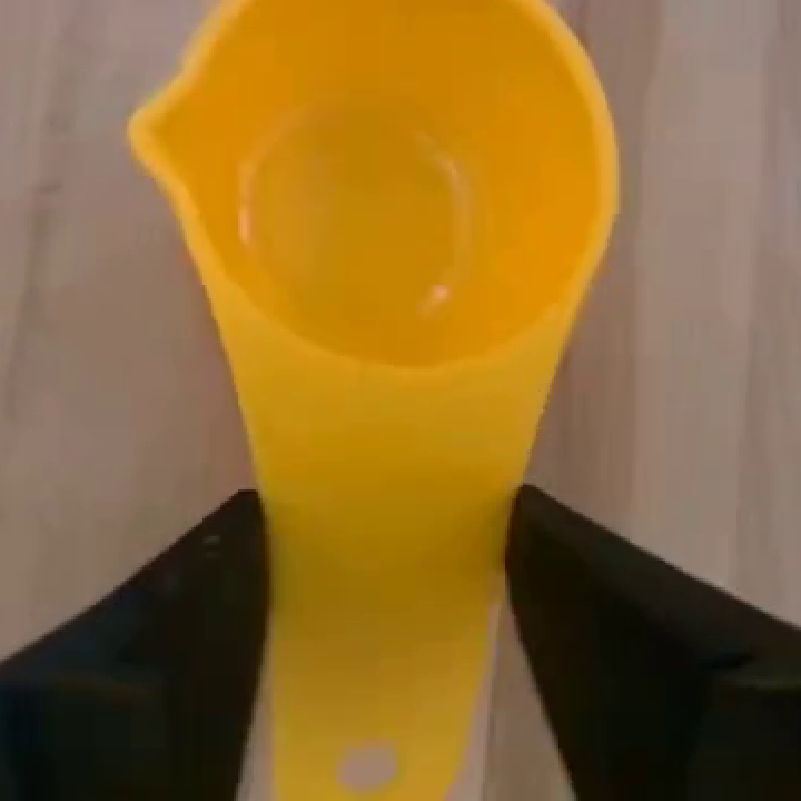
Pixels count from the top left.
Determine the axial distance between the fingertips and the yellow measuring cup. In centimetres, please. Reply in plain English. 3.8 centimeters ahead.
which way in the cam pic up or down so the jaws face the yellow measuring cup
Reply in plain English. Head up to aim at the yellow measuring cup.
